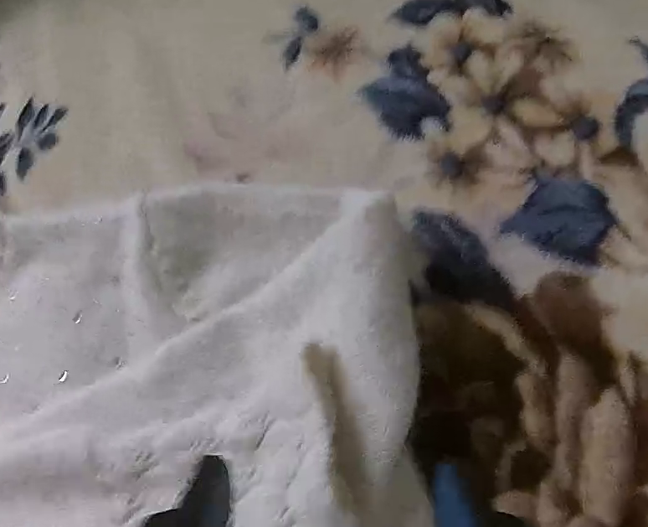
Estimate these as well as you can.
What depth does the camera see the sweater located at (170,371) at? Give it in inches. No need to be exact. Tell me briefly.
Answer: Looking through the camera, the sweater located at (170,371) is about 9 in away.
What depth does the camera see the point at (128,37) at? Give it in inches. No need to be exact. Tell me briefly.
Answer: Looking through the camera, the point at (128,37) is about 12 in away.
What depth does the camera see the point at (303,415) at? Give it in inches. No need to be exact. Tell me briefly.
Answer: Looking through the camera, the point at (303,415) is about 7 in away.
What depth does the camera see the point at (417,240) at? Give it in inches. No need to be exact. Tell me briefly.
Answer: Looking through the camera, the point at (417,240) is about 9 in away.
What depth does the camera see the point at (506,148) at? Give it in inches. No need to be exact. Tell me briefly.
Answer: Looking through the camera, the point at (506,148) is about 9 in away.
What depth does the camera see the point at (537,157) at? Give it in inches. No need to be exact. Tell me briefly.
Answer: Looking through the camera, the point at (537,157) is about 9 in away.
